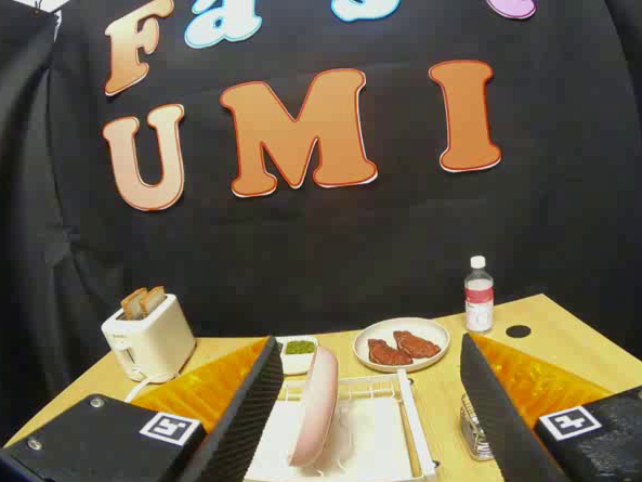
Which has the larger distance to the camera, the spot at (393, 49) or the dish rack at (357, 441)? The spot at (393, 49)
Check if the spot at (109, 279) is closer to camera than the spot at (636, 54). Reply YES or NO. NO
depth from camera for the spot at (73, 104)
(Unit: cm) 80.3 cm
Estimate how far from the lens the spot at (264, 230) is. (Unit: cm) 83.5 cm
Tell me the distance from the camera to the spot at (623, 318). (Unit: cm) 75.6 cm
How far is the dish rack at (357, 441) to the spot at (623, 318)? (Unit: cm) 90.0 cm
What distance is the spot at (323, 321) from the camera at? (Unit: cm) 87.6 cm
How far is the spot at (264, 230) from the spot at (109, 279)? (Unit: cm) 56.1 cm
